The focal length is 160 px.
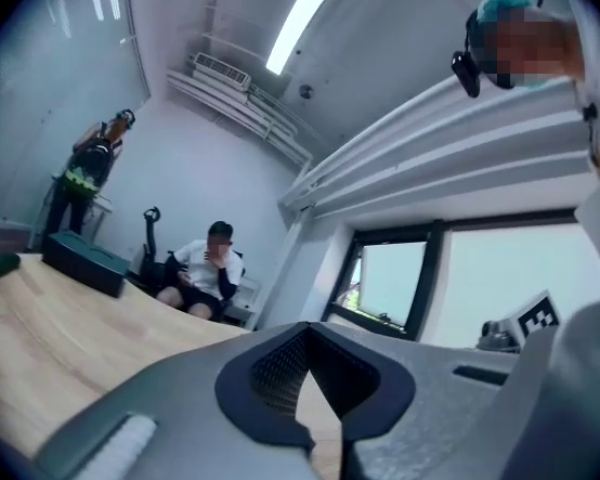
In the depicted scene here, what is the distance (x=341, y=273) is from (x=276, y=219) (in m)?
1.40

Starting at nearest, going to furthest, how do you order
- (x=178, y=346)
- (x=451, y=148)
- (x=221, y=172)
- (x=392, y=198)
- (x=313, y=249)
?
(x=178, y=346) → (x=451, y=148) → (x=392, y=198) → (x=313, y=249) → (x=221, y=172)

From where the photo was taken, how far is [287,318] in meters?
1.66

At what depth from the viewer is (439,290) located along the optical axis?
860 millimetres

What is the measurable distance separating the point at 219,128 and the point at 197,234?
1.73 metres

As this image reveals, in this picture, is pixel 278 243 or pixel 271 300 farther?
pixel 278 243

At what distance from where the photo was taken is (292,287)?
1.92 meters

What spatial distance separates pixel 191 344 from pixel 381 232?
1.61m

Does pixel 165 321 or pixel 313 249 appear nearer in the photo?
pixel 165 321

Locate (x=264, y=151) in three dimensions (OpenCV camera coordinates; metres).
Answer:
(-0.597, -1.483, 2.536)

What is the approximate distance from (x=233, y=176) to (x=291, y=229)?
120.3 cm

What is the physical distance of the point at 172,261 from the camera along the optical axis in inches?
43.80

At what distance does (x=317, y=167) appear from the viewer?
1441 mm

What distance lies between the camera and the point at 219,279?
3.683ft

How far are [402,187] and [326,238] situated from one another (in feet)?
3.08

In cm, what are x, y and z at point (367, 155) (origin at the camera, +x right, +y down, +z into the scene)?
(54.6, -69.8, 119.4)

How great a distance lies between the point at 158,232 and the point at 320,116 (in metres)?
2.80

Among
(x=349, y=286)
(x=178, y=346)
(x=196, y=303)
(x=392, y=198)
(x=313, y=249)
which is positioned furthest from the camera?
(x=313, y=249)

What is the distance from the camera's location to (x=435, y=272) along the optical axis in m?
0.88

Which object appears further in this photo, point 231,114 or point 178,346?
point 231,114

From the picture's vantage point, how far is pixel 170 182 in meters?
1.92

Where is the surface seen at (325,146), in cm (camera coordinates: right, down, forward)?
(38.2, -145.6, 234.1)

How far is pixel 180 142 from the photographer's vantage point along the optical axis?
6.444 feet
